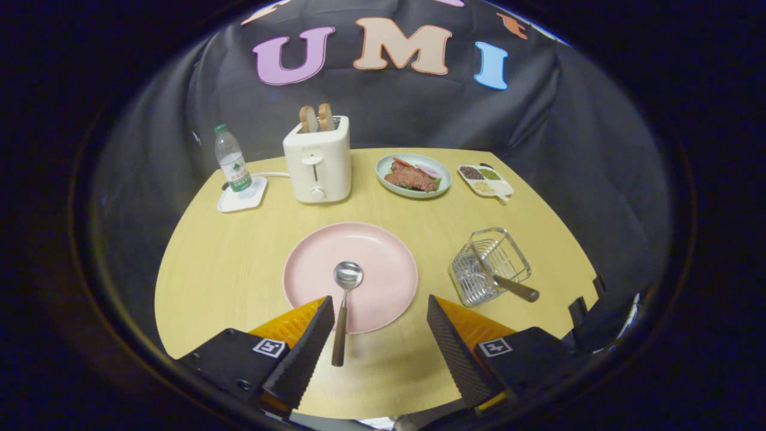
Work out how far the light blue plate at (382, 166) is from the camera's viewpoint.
Roughly 0.519 m.

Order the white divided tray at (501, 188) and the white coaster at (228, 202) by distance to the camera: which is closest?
Should be the white coaster.

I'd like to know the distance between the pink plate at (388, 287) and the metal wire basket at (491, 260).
It's about 0.188 m.

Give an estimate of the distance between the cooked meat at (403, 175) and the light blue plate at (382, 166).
Roughly 0.090 m.

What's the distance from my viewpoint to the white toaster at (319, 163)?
The white toaster at (319, 163) sits about 0.327 m away.

